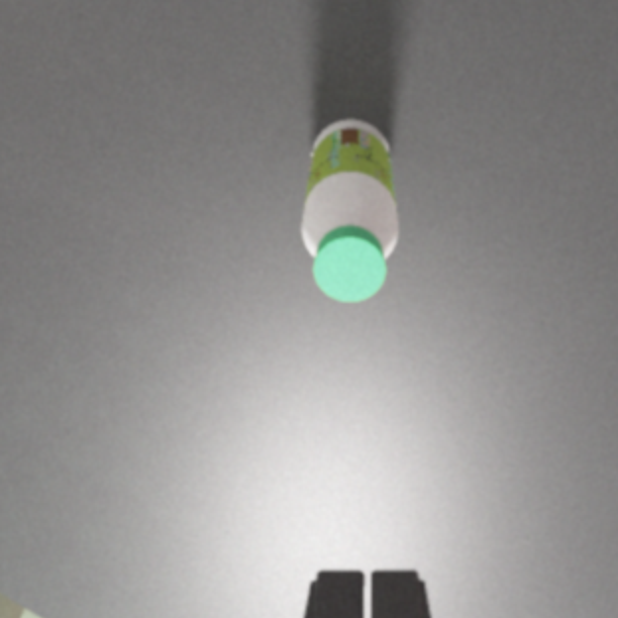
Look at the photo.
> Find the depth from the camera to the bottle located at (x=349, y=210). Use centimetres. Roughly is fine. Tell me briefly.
About 33 cm.
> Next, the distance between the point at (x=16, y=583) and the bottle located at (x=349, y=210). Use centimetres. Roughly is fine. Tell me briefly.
Estimated: 49 cm.
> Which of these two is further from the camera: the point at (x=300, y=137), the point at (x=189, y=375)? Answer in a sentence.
It would be the point at (x=189, y=375).
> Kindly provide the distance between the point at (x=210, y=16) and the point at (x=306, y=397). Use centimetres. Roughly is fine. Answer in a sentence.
My estimate is 25 cm.
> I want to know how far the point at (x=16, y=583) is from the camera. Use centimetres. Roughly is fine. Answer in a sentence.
The camera is 64 cm from the point at (x=16, y=583).
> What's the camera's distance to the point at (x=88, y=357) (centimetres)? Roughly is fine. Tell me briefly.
Around 52 cm.
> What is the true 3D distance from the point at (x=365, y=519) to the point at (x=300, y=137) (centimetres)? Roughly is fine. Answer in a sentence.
It comes to 31 cm.
